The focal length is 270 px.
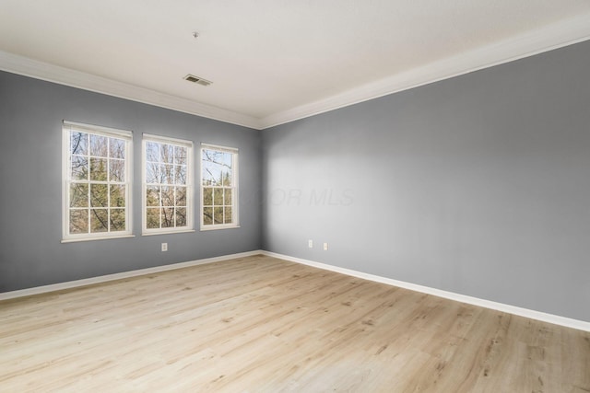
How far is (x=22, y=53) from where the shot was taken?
3.04 metres

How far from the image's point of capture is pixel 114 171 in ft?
12.9

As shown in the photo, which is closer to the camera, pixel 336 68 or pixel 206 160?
pixel 336 68

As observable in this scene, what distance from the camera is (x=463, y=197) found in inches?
122

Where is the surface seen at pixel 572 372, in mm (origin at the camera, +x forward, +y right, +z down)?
(1823, 1898, 1206)

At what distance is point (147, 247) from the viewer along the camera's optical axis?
4137 millimetres

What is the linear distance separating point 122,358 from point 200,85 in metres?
3.41

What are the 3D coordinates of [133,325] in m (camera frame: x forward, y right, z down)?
(2.47, -1.50, 1.20)

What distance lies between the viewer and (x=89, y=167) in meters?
3.71

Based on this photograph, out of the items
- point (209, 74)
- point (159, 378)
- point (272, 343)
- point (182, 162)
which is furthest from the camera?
point (182, 162)

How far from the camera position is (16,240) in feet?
10.3

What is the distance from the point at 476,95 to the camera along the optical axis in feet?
9.93

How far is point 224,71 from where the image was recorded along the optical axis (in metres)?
3.44

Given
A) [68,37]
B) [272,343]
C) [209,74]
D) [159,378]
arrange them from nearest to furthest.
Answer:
[159,378] < [272,343] < [68,37] < [209,74]

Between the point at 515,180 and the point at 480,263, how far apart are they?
96cm

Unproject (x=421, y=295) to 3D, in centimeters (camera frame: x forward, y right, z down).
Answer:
(325, 155, 122)

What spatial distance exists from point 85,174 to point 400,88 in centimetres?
449

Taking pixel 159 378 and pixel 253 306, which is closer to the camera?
pixel 159 378

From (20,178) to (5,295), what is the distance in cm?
138

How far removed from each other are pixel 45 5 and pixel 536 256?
16.6 ft

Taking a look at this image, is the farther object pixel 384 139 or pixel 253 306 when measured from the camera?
pixel 384 139

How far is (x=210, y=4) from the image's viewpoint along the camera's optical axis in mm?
2242

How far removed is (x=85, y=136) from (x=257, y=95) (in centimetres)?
251
